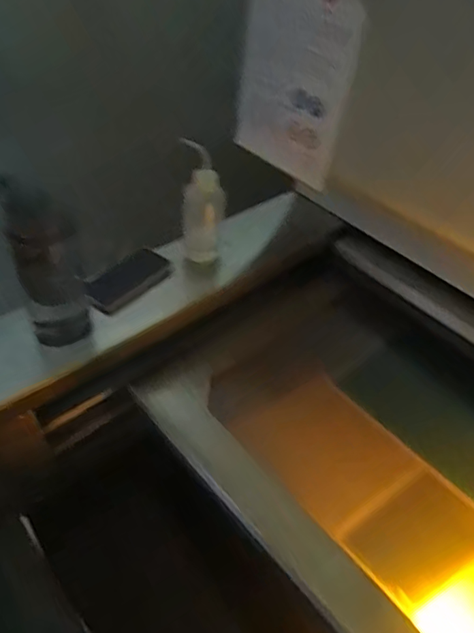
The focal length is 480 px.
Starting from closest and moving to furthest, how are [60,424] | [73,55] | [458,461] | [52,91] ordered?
1. [73,55]
2. [52,91]
3. [60,424]
4. [458,461]

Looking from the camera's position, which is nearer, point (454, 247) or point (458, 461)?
point (454, 247)

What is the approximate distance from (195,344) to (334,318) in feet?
1.066

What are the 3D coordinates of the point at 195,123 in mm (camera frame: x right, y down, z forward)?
(-76, -357, 879)

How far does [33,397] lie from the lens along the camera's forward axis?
705 millimetres

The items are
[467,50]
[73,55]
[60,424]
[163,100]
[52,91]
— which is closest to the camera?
[73,55]

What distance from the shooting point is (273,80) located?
0.774 m

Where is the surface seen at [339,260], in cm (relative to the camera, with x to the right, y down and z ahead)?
(21.9, -11.9, 101.8)

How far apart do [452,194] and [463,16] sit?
26.4 centimetres

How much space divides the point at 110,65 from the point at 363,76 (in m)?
0.335

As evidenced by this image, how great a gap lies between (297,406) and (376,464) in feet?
0.601

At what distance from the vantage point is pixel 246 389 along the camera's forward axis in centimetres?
83.2

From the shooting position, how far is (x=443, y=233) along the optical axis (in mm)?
824

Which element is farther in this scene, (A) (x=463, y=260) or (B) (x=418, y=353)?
(B) (x=418, y=353)

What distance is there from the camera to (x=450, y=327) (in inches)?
36.45

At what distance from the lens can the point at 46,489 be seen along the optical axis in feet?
2.835

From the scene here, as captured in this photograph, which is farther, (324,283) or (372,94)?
(324,283)

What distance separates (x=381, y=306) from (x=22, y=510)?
0.790 metres

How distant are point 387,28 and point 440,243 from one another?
37.7cm

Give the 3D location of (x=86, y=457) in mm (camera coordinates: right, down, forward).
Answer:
(-278, 260, 881)

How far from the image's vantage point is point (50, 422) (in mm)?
786

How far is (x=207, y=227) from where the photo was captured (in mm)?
897

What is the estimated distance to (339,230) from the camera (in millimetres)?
1008
